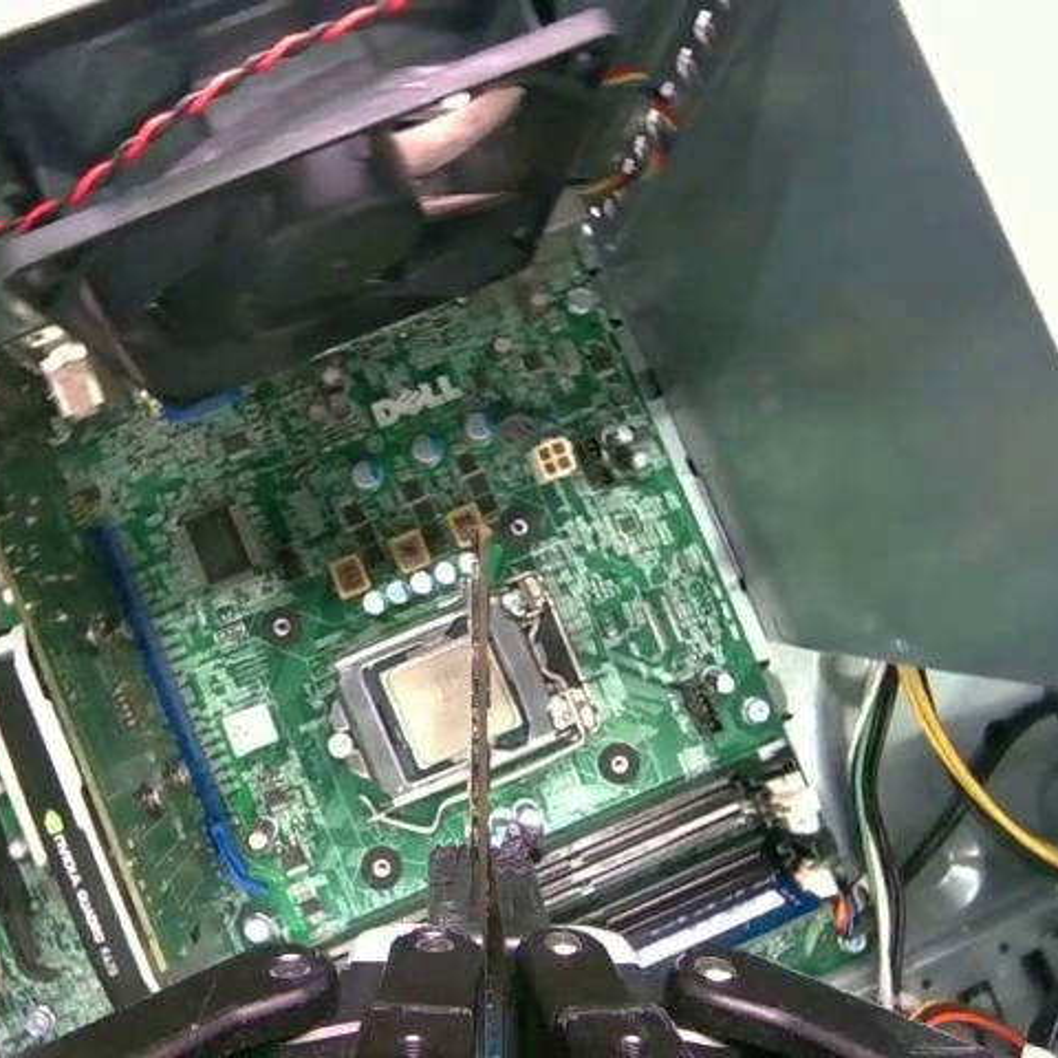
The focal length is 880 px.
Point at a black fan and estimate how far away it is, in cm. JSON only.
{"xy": [325, 219], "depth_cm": 14.6}
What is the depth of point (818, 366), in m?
0.180
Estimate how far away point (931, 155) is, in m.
0.128
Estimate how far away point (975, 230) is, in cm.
12.6
